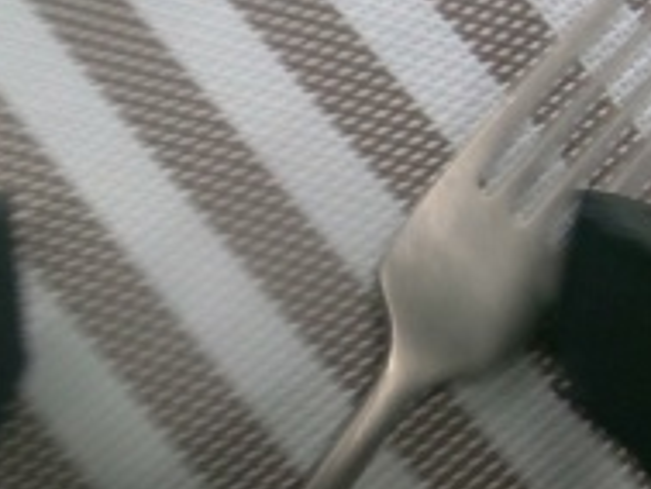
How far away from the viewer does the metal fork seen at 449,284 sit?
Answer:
10.3 centimeters
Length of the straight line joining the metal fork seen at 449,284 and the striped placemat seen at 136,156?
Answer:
4.6 centimeters
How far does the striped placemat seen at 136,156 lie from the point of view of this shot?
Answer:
10.1 centimeters
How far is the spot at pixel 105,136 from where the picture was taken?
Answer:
10.1 centimeters
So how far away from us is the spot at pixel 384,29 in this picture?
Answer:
11.0 centimeters
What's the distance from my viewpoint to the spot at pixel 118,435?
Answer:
9.3 centimeters
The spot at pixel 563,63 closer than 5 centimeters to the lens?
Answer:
No
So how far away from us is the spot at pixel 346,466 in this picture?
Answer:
9.6 centimeters
